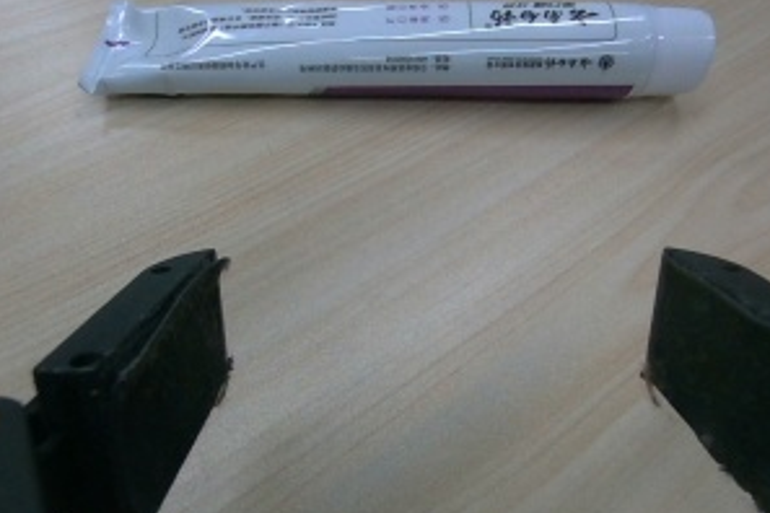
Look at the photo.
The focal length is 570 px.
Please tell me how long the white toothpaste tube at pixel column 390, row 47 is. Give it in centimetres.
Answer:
19.9 centimetres.
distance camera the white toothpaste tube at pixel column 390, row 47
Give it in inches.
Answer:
6.8 inches from the camera.
